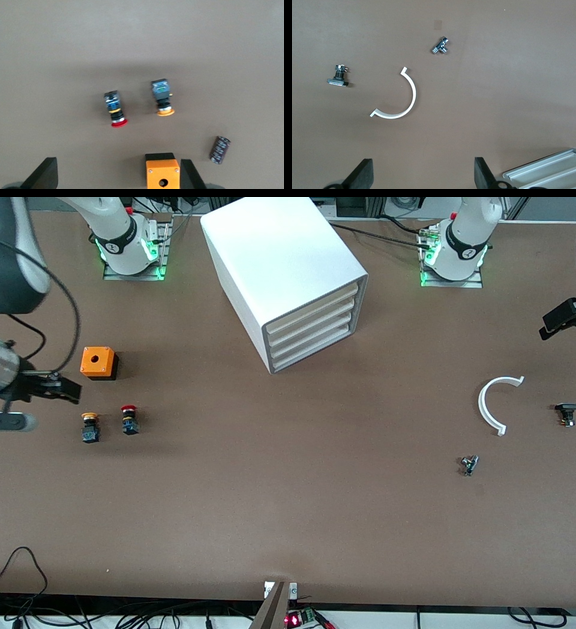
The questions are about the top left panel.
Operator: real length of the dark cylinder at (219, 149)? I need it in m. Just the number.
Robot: 0.068
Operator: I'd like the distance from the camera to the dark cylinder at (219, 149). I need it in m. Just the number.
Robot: 0.501
